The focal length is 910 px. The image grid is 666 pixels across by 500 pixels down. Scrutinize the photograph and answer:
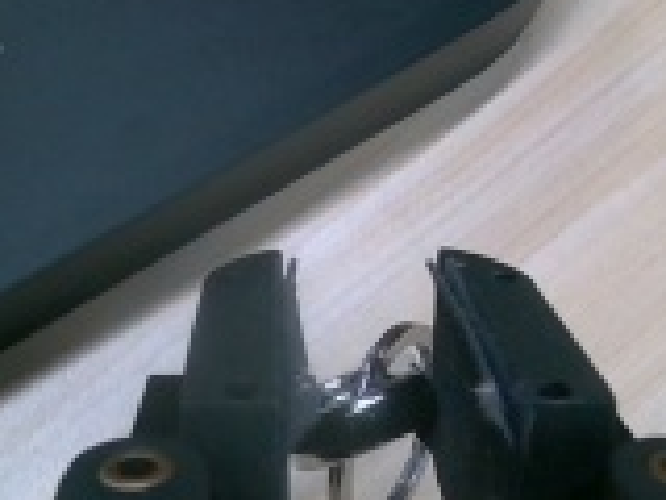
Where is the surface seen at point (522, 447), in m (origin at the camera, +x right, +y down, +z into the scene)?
(0.016, 0.017, 0.077)

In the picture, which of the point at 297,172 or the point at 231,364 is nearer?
the point at 231,364

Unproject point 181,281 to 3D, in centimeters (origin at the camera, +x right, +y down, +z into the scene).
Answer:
(-3.1, 0.6, 18.1)

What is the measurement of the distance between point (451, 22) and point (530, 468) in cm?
16.3

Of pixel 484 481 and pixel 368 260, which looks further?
pixel 368 260

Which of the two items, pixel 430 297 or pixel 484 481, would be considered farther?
pixel 430 297

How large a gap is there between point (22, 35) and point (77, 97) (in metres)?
0.02

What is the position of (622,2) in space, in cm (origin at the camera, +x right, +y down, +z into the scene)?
(7.4, -6.4, 24.0)

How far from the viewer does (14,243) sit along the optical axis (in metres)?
0.17

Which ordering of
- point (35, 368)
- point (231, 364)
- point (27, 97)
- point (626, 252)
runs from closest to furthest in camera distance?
1. point (231, 364)
2. point (35, 368)
3. point (27, 97)
4. point (626, 252)

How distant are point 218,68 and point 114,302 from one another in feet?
0.20

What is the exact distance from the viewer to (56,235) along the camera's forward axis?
0.18 metres

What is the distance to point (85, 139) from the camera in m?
0.19

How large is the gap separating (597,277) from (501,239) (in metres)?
0.02

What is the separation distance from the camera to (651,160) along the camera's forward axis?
22.1 cm

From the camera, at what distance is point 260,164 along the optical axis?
17.1cm

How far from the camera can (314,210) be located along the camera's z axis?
0.19 metres

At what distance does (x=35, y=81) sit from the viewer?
0.19 m

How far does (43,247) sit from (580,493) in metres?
0.13

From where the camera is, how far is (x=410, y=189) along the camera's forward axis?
0.20m

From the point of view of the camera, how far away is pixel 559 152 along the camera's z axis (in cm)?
21.6

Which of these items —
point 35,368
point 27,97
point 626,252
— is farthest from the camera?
point 626,252

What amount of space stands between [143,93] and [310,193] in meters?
0.04
